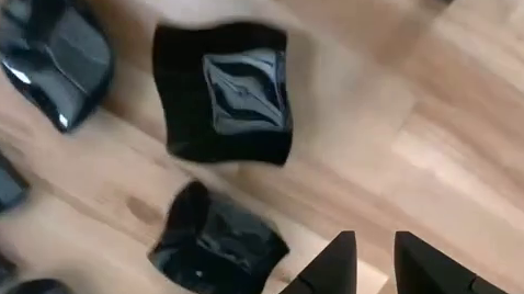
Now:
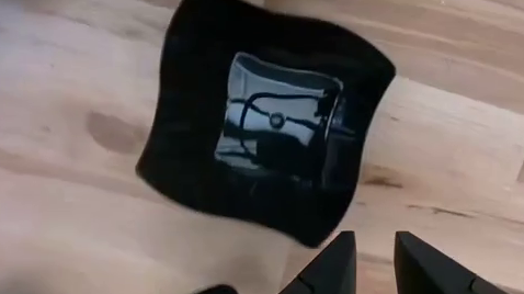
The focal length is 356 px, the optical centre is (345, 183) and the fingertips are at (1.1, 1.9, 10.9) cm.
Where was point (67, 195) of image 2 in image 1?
[112, 235]
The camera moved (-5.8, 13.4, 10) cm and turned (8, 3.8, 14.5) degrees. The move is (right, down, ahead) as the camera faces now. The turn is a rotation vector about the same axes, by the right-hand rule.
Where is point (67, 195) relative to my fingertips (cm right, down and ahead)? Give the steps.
Same point in image 1: (112, 235)
Lens distortion: small
Corrected for the turn = (112, 235) rotated by (-8, -3.8, -14.5) degrees = (95, 357)
Disparity in y = 357 − 195 = 162 px
Pixels from centre = 357 − 183 = 174 px
Depth = (focal length × move down − pixels from centre × move ahead) / disparity = (356 × 13.4 − 174 × 10) / 162 = (4770.4 − 1740) / 162 = 3030.4 / 162 = 18.7 cm
Right of the camera ≈ -14.8 cm
Down from the camera ≈ 0.7 cm
From the fingertips = (right, down, depth) − fingertips = (-14.8, 0.7, 18.7) − (1.1, 1.9, 10.9) = (-15.9, -1.2, 7.8) cm
If I closed now, would that point be between the fingertips? no
